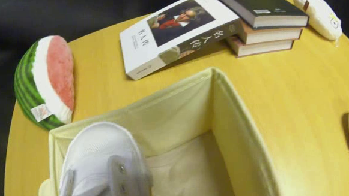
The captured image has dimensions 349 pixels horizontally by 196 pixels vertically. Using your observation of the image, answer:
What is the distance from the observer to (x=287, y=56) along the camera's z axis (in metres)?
0.42

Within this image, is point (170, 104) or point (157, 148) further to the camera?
point (157, 148)

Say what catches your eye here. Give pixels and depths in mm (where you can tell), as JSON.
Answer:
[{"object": "small white plush", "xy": [317, 15]}, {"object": "white canvas shoe", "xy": [98, 166]}, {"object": "white book", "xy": [179, 32], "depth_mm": 391}, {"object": "wooden table", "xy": [308, 82]}, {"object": "watermelon-slice plush", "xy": [46, 82], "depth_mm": 362}, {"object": "open cream fabric storage box", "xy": [249, 143], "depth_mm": 176}]

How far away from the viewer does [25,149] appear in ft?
1.40

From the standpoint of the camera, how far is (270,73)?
1.322 ft

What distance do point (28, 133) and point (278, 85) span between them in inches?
26.57

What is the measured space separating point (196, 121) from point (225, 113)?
0.214 feet

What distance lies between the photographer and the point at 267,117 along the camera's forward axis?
0.35 meters

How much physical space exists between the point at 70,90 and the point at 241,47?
407mm

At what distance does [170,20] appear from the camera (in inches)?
16.75

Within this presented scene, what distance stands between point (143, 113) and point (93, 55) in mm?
394

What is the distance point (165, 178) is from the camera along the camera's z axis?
0.997 ft

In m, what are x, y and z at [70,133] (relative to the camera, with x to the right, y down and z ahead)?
(-0.118, 0.045, 0.201)

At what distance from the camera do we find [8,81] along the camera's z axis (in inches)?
25.44

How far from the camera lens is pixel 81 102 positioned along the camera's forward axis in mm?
448

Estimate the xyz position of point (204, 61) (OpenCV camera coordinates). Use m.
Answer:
(0.072, -0.096, 0.442)

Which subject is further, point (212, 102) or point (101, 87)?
point (101, 87)

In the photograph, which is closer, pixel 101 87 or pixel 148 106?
pixel 148 106
